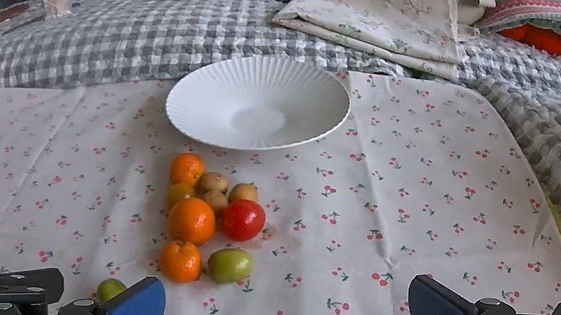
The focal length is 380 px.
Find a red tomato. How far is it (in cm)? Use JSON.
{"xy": [243, 217], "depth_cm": 31.0}
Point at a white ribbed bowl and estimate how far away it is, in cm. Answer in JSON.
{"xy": [243, 104], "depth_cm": 47.1}
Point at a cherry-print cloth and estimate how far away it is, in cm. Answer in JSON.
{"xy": [425, 183], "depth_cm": 38.1}
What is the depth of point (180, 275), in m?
0.278
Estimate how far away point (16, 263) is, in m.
0.284
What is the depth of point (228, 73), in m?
0.484
